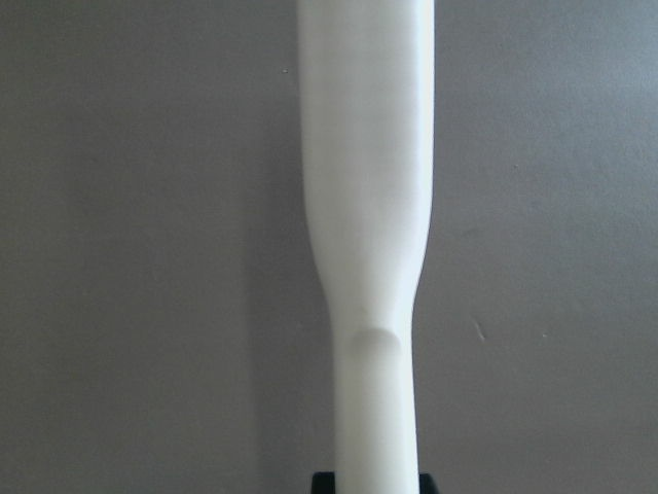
(1) How far back from the lens is the spot at (154, 461)?
Solution: 302 mm
(2) What is the depth value of the spot at (175, 61)?
Solution: 283 mm
(3) Find the real distance, not the image one, between the spot at (236, 460) and the spot at (141, 442).
Solution: 61 mm
(4) How far does the spot at (141, 442) lie from the point of view of this shot?
Solution: 300 mm
